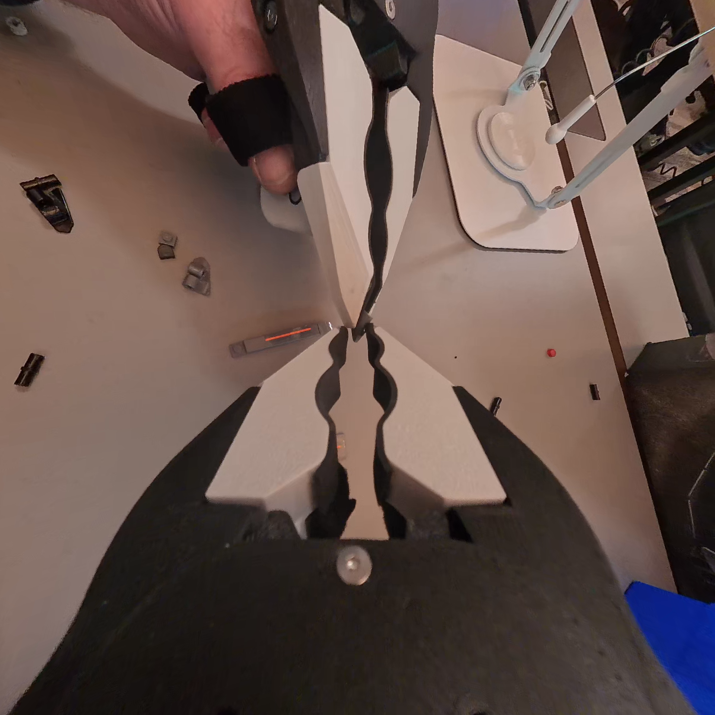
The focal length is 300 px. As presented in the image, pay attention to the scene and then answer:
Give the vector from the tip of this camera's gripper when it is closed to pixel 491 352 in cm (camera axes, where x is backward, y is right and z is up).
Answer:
(-11.1, 11.7, -1.0)

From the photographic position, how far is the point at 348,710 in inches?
1.43

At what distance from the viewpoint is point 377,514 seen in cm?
20.1

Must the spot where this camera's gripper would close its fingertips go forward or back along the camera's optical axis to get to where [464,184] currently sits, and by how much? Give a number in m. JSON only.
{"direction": "forward", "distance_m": 0.129}

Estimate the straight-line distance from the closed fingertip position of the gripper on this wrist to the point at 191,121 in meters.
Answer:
0.185

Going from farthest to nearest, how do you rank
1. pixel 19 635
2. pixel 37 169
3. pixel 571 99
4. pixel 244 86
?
1. pixel 571 99
2. pixel 37 169
3. pixel 19 635
4. pixel 244 86

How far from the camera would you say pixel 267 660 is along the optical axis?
0.131 ft

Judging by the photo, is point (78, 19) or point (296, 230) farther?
point (78, 19)

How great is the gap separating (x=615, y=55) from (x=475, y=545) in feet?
7.801

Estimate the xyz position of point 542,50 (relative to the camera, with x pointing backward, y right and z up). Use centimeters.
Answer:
(-29.2, 18.0, 29.9)

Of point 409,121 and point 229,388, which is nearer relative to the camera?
point 409,121

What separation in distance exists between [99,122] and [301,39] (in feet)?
0.564

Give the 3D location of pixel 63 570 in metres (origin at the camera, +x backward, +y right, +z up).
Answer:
(-0.141, -0.138, -0.100)

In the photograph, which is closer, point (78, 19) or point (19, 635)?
point (19, 635)

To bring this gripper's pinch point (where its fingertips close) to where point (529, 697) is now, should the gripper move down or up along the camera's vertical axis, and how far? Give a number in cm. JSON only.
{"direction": "down", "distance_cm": 5.7}

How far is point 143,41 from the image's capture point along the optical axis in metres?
0.128

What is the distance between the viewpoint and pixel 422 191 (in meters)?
0.265

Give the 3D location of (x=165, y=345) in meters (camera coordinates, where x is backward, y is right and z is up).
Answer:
(-0.172, -0.110, 0.007)

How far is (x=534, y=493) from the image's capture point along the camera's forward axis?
65 mm

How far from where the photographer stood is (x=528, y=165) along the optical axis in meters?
0.309

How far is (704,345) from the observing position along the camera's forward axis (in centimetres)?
29.6

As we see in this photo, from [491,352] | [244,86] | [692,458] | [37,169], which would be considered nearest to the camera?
[244,86]

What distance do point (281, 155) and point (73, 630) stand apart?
0.454 feet

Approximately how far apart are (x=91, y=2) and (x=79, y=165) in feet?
0.252

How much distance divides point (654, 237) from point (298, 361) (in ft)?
1.793

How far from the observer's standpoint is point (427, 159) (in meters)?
0.274

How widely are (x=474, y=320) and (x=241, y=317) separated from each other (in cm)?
19.0
